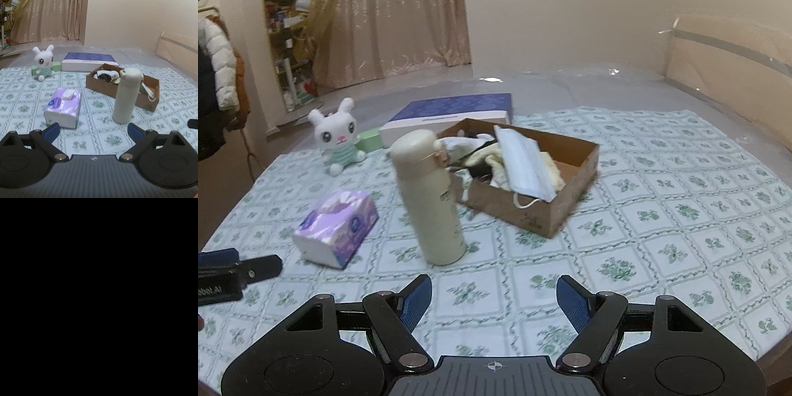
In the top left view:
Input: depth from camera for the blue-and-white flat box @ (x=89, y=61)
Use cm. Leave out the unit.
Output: 68.5
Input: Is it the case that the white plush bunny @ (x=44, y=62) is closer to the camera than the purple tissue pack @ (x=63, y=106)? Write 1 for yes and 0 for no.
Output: 0
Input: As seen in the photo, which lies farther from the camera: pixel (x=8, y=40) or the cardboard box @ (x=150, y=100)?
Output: pixel (x=8, y=40)
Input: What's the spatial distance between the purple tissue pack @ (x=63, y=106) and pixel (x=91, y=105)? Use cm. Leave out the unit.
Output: 14.8
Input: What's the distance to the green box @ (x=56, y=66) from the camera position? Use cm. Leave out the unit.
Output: 63.1
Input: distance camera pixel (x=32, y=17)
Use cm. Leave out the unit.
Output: 138.8
